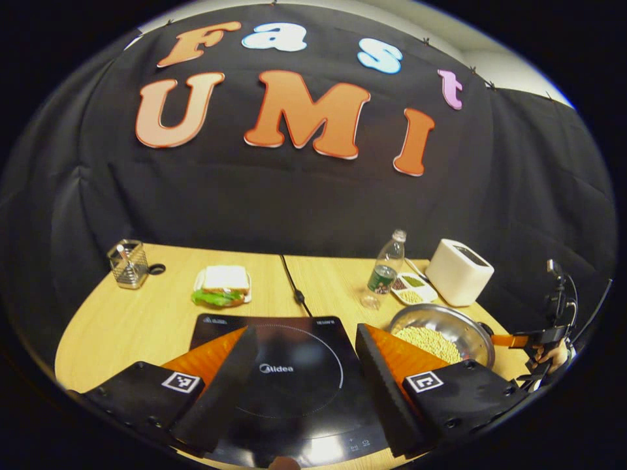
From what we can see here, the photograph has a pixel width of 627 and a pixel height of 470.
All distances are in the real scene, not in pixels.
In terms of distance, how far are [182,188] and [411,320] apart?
0.711 metres

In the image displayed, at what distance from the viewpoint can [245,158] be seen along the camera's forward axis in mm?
504

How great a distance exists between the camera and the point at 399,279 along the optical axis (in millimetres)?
618

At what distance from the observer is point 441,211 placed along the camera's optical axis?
26.41 inches

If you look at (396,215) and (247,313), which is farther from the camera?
(396,215)

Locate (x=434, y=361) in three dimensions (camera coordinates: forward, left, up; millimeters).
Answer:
(79, -67, -77)

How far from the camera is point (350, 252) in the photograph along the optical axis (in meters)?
0.730

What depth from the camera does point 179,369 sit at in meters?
0.067

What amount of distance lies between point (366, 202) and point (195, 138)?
0.549 meters

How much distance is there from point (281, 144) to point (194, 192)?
0.292 meters

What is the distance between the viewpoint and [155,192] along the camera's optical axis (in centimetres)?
48.4

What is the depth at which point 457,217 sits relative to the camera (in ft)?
2.257

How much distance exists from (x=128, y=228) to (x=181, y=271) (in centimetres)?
32.4

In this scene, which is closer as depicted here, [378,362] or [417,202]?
[378,362]

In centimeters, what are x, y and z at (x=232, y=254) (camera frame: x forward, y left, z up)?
(61.0, 24.9, -6.8)

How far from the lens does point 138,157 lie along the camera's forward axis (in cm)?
41.6

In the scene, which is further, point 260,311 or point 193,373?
point 260,311
